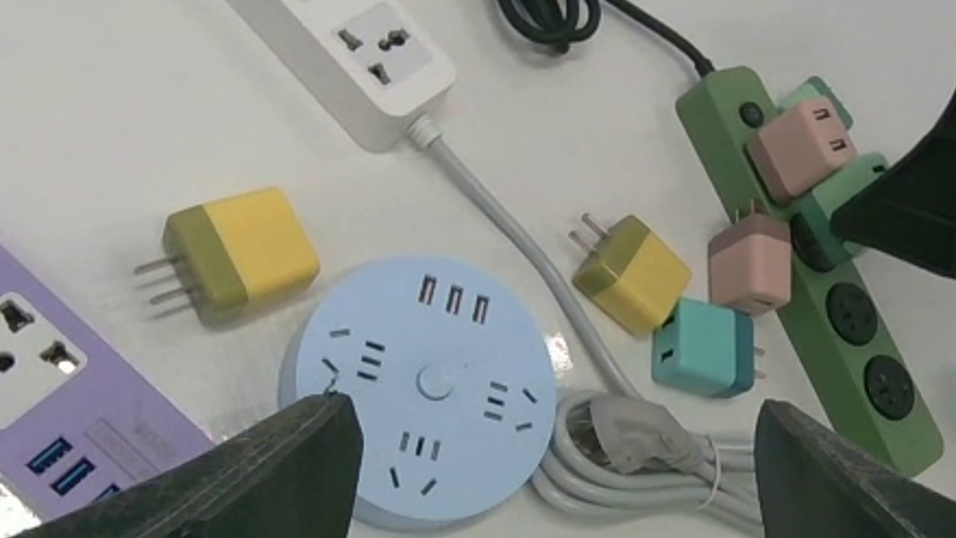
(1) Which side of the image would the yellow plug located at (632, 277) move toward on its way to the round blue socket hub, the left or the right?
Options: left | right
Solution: left
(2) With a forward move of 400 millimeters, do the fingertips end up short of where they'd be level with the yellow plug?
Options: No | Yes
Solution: No
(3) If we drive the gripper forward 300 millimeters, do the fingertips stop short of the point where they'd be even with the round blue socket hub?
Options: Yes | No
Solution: No
